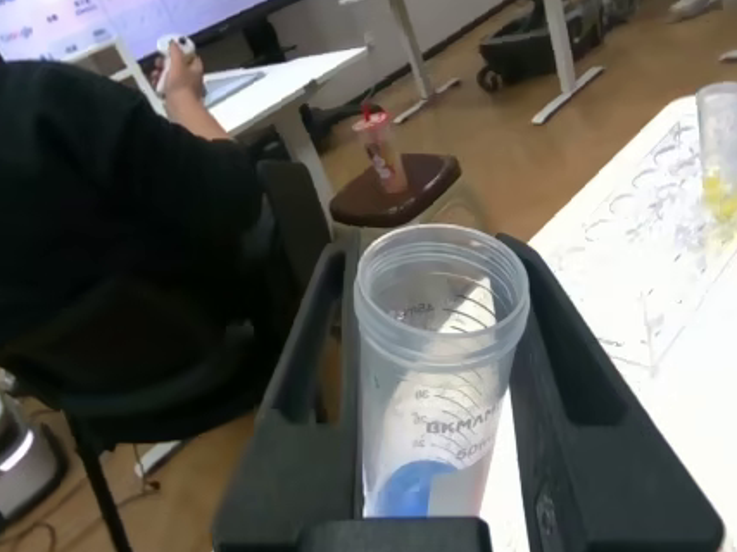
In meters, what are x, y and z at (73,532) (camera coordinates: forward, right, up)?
(1.510, -0.794, -0.690)

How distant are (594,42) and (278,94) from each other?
2.238 meters

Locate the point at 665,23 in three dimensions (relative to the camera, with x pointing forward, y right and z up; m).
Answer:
(2.931, 1.595, 1.357)

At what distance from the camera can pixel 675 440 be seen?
32.7 centimetres

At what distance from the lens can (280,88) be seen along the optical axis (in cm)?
161.2

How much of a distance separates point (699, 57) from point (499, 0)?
92.23 inches

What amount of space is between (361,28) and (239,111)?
2.388 meters

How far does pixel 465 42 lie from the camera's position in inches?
160.78

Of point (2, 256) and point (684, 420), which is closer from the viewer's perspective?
point (684, 420)

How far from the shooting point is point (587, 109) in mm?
2421

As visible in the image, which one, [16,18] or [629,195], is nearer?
[629,195]

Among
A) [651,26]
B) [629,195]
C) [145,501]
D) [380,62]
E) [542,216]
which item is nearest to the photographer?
[629,195]

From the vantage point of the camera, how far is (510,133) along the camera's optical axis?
2.520 meters

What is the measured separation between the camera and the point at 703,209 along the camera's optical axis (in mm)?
449

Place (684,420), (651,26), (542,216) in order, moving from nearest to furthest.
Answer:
(684,420)
(542,216)
(651,26)

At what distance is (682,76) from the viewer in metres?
2.347

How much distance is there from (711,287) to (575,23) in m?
2.903

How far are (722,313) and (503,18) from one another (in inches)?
169.92

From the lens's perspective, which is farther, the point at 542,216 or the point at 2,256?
the point at 542,216

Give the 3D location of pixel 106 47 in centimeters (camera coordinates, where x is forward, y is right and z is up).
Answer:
(162.8, -76.0, 66.4)

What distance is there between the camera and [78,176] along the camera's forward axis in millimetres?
691

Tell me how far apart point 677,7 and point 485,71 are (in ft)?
3.520

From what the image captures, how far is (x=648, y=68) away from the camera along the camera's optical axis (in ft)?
8.366
